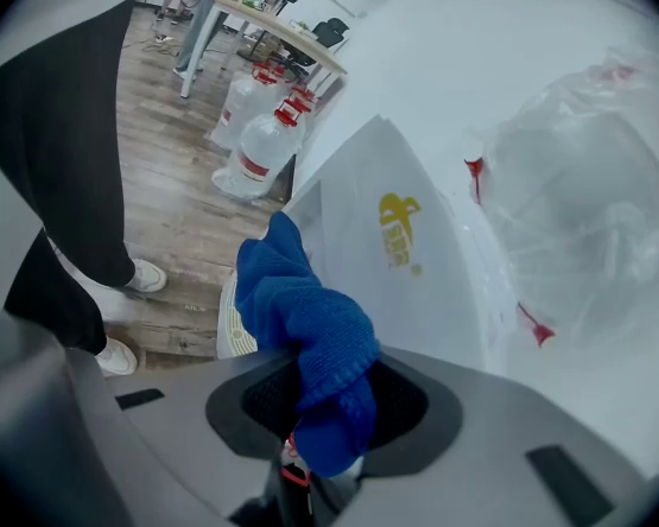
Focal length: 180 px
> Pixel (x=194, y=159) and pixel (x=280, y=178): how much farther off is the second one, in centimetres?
by 37.9 cm
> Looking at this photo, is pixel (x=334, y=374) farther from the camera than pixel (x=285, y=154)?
no
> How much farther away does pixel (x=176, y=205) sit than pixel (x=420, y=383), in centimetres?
Roughly 62.0 cm.
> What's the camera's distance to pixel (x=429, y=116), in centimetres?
Roughly 41.1 cm from the viewpoint.
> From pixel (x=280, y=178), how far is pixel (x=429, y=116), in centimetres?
Straight line: 100.6 cm.
